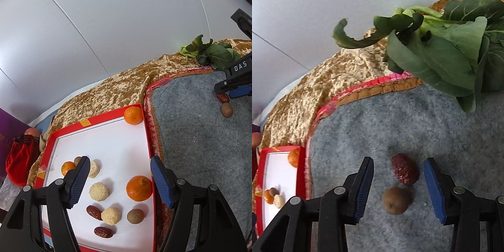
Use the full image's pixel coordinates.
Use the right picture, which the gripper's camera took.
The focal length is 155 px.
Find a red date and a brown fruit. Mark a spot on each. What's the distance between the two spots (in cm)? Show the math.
Red date: at (404, 169), depth: about 12.7 cm
Brown fruit: at (395, 200), depth: about 12.0 cm
Difference in the image plane: about 2.9 cm
Depth difference = 12.7 - 12.0 = 0.7 cm
Total distance = sqrt(difference in the image plane^2 + depth difference^2) = sqrt(2.9^2 + 0.7^2) = 3.0 cm
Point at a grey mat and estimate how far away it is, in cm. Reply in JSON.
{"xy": [494, 150], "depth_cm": 10.1}
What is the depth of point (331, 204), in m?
0.063
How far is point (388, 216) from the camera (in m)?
0.134
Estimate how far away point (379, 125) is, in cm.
15.7
